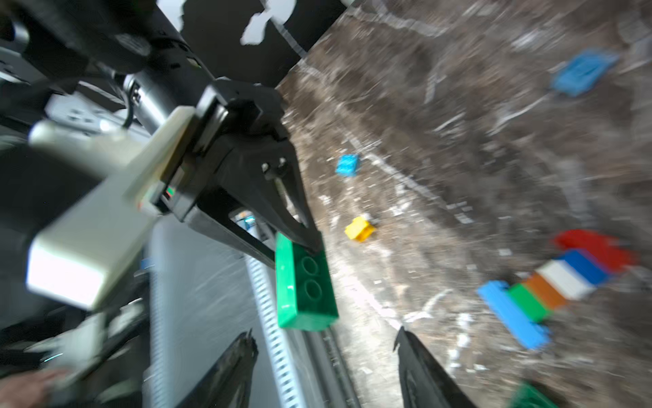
Comparing the yellow brick near (358, 231) with the blue cube near (347, 166), the fingertips are nearer to the yellow brick.
Projected onto the approach axis, the distance from the fingertips to the dark green oblong lego brick near (535, 310) comes to 10.3 centimeters.
To reach the dark green oblong lego brick near (535, 310), the hand has to go right.
